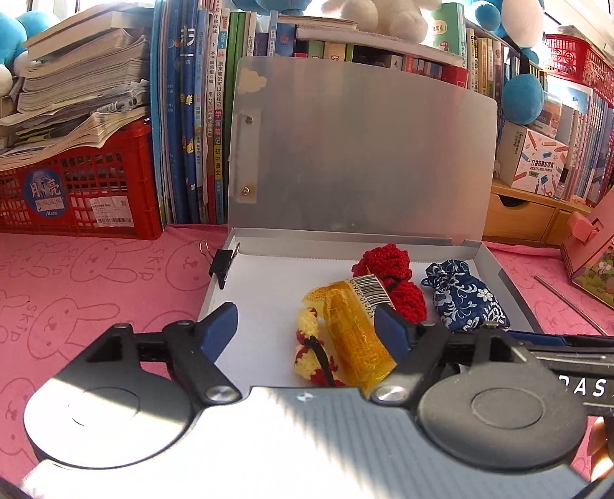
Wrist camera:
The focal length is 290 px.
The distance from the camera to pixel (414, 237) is 30.6 centimetres.
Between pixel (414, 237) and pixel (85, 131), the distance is 34.0 centimetres.
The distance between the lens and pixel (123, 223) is 30.6 centimetres.
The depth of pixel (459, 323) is 21.1 centimetres.
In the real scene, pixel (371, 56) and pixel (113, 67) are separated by 28.9 centimetres, point to point.
